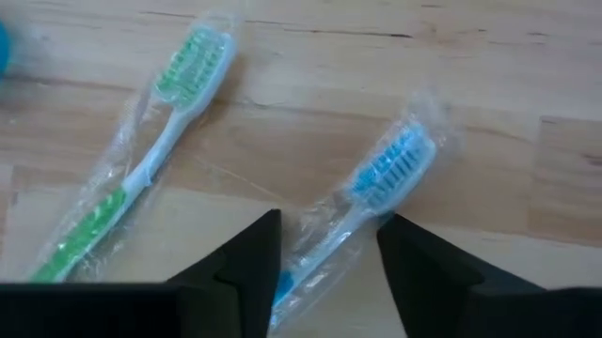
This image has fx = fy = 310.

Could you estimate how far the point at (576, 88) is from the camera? It's roughly 10.1 centimetres from the lens.
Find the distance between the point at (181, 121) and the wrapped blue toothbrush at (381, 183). ~7.2 centimetres
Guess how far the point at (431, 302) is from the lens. Close to 6.9 centimetres.
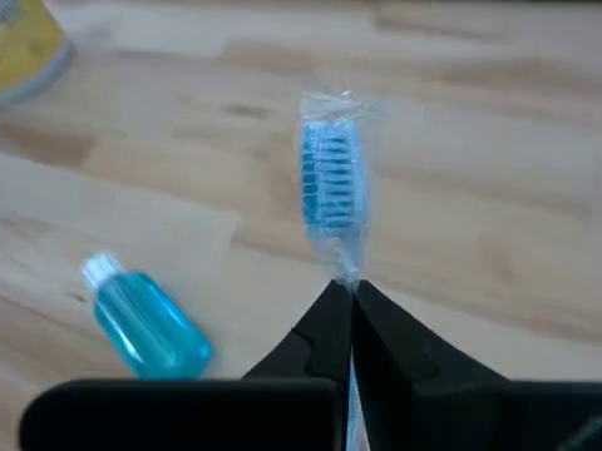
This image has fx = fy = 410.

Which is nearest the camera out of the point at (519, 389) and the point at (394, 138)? The point at (519, 389) sits closer.
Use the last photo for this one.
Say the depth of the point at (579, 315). Maybe 18.0 centimetres.
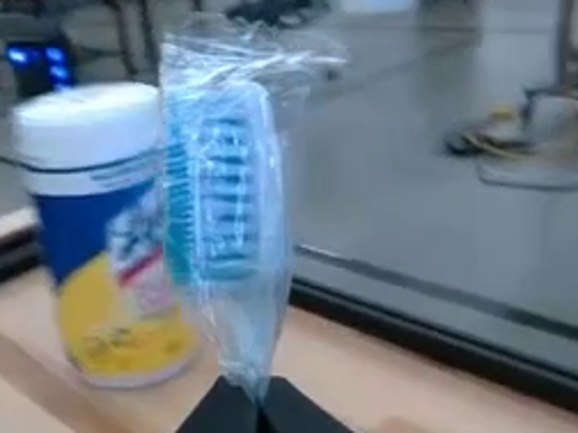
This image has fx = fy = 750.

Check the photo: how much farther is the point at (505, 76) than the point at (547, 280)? The gap is 232.7 centimetres.
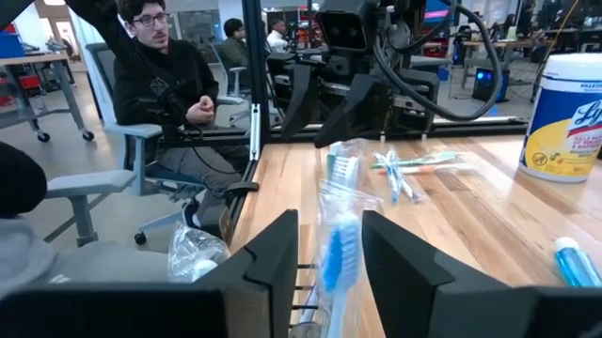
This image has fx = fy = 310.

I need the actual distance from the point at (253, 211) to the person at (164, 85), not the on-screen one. Close to 45.2 centimetres.
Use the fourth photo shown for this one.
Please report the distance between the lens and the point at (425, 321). Roughly 6.1 centimetres.
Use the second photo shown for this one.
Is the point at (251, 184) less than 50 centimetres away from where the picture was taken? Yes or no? Yes
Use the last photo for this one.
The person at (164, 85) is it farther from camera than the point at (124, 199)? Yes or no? No
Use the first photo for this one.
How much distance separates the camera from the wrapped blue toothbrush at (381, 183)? Around 10.0 centimetres.
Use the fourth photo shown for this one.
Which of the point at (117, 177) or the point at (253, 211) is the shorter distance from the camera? Pretty sure it's the point at (253, 211).
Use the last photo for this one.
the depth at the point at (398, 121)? Around 30.3 centimetres.
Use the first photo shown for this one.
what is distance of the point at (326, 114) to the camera Maybe 10.7 centimetres.
